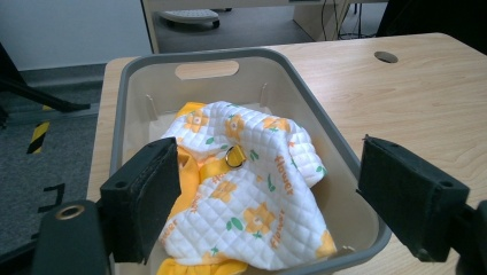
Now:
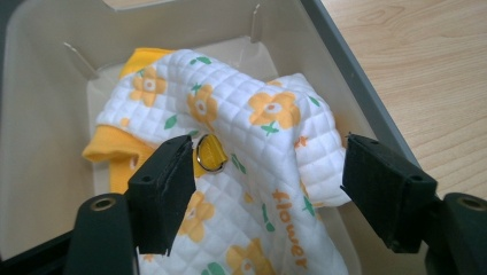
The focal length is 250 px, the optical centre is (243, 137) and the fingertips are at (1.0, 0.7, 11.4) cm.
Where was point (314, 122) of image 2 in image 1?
[298, 136]
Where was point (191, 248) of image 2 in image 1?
[221, 206]
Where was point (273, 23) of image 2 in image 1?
[275, 94]
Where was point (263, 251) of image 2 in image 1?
[268, 208]
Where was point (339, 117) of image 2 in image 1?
[314, 139]
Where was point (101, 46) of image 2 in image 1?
[165, 99]
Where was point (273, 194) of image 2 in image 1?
[275, 159]
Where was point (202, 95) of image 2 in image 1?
[235, 119]
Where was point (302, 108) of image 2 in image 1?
[291, 126]
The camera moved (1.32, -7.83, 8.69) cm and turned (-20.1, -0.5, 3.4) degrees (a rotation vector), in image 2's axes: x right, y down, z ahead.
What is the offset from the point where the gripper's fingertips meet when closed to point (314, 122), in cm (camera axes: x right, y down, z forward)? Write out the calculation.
Same point in image 1: (298, 136)
Lens distortion: small
Without the rotation = (298, 136) rotated by (20.1, 0.5, -3.4) degrees = (301, 41)
Disparity in y = 41 - 122 = -81 px
Pixels from centre = 41 - 137 = -96 px
Depth = (focal length × move down - pixels from centre × move ahead) / disparity = (250 × (-7.83) - (-96) × 8.69) / (-81) = (-1957.5 - (-834.24)) / (-81) = -1123.26 / (-81) = 13.9 cm
Right of the camera = (x - centre x) × depth / focal length = (314 - 243) × 13.9 / 250 = 3.9 cm
Down from the camera = (y - centre y) × depth / focal length = (122 - 137) × 13.9 / 250 = -0.8 cm
Offset = (right, down, depth) - fingertips = (3.9, -0.8, 13.9) - (1.0, 0.7, 11.4) = (2.9, -1.5, 2.5) cm
If I closed now, would that point be between the fingertips? no
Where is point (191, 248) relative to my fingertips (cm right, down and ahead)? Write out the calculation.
Same point in image 1: (221, 206)
Lens distortion: small
Without the rotation = (221, 206) rotated by (20.1, 0.5, -3.4) degrees = (225, 118)
Disparity in y = 118 - 248 = -130 px
Pixels from centre = 118 - 137 = -19 px
Depth = (focal length × move down - pixels from centre × move ahead) / disparity = (250 × (-7.83) - (-19) × 8.69) / (-130) = (-1957.5 - (-165.11)) / (-130) = -1792.39 / (-130) = 13.8 cm
Right of the camera = (x - centre x) × depth / focal length = (191 - 243) × 13.8 / 250 = -2.9 cm
Down from the camera = (y - centre y) × depth / focal length = (248 - 137) × 13.8 / 250 = 6.1 cm
Offset = (right, down, depth) - fingertips = (-2.9, 6.1, 13.8) - (1.0, 0.7, 11.4) = (-3.9, 5.4, 2.4) cm
If I closed now, would that point be between the fingertips? no
